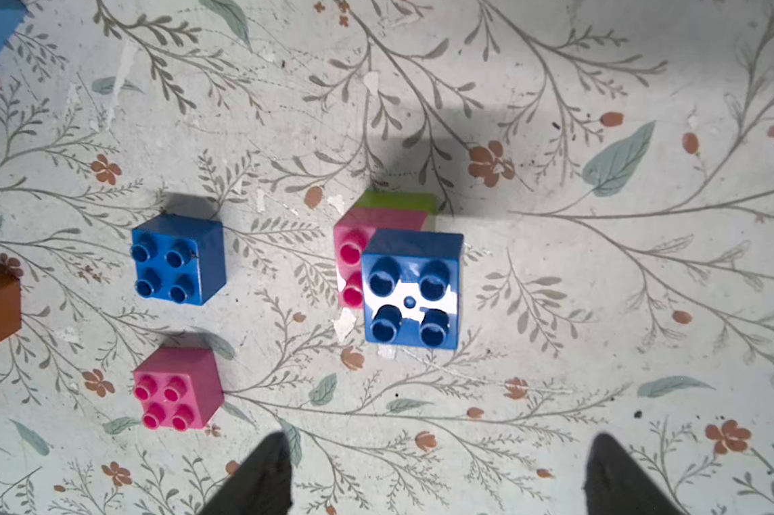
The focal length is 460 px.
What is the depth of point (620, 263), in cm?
19.4
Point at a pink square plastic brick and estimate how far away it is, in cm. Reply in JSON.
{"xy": [176, 378], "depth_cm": 22.2}
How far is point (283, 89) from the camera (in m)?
0.191
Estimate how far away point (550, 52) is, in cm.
17.3
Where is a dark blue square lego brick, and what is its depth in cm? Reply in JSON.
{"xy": [411, 273], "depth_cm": 14.3}
